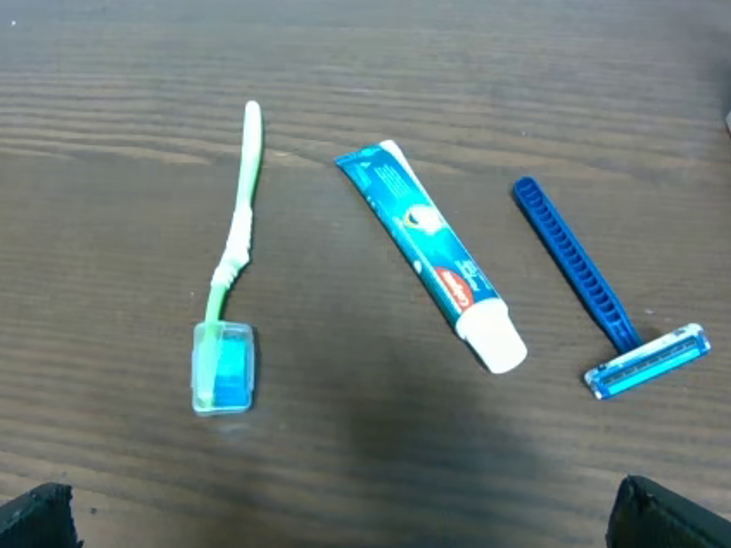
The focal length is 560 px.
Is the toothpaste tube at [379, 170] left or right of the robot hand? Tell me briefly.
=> Going by the photo, right.
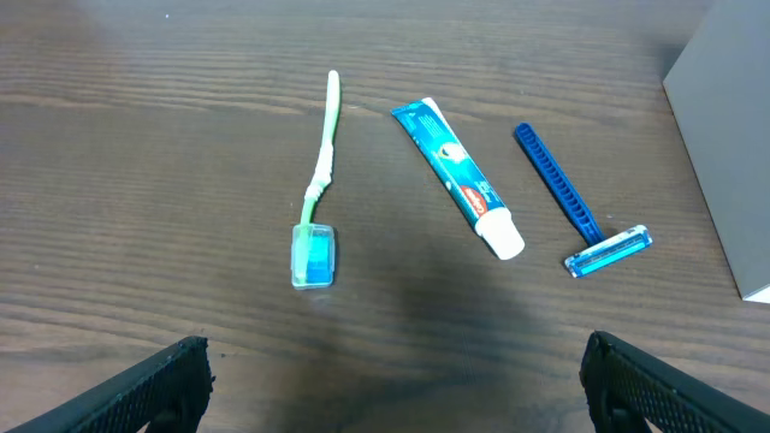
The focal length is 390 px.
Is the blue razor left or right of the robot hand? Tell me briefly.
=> Going by the photo, right.
